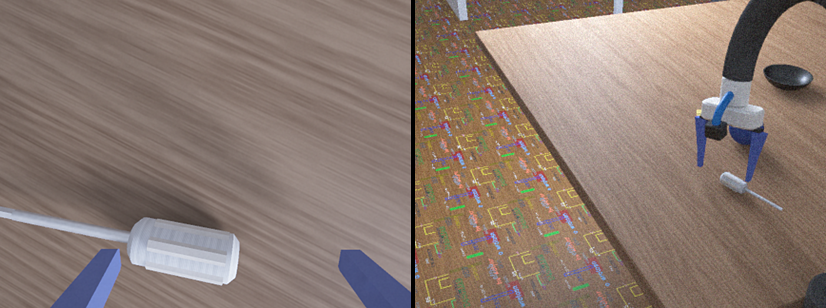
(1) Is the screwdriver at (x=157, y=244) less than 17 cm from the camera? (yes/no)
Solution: Yes
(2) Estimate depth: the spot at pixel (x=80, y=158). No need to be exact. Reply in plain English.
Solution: Depth: 13 cm.
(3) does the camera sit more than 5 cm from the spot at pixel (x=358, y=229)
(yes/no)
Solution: Yes
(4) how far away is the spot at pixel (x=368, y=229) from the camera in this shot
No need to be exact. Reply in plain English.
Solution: The spot at pixel (x=368, y=229) sits about 11 cm away.
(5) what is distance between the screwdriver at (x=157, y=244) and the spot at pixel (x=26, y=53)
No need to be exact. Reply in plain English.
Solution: Approximately 12 cm.
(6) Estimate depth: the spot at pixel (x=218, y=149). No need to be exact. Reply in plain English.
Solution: Its depth is about 12 cm.
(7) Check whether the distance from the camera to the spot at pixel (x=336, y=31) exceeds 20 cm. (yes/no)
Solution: No
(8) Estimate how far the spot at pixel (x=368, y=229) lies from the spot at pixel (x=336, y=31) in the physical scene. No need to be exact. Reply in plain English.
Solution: They're about 9 cm apart.
